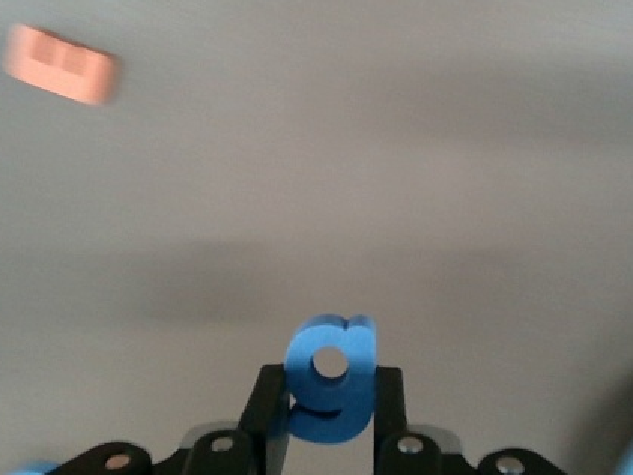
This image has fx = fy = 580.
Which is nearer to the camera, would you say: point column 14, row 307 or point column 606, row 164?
Point column 606, row 164.

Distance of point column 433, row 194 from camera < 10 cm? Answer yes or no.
No.

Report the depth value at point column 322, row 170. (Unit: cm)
23.3 cm.

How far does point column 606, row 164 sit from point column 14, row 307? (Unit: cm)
25.5 cm.

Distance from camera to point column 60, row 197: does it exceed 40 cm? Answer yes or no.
No.

